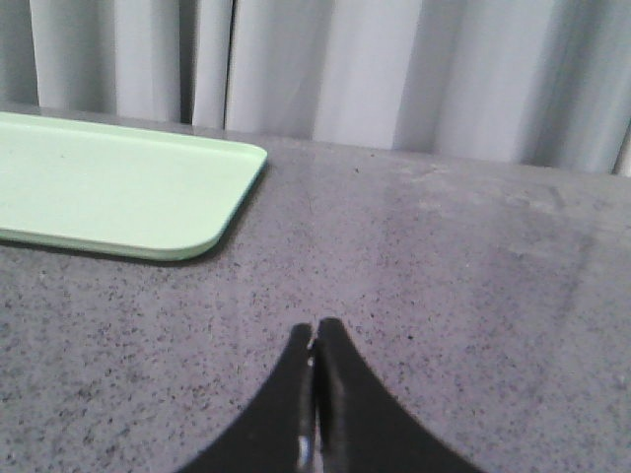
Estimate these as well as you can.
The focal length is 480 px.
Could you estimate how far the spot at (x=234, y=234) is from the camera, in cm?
37 cm
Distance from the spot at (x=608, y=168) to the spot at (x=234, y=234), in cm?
52 cm
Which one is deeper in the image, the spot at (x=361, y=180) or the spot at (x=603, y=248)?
the spot at (x=361, y=180)
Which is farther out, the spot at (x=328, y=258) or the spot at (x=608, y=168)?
the spot at (x=608, y=168)
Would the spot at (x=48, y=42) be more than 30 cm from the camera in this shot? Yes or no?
yes
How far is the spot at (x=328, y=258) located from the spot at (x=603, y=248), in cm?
25 cm
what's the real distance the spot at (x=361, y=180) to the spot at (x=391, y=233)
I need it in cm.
13 cm
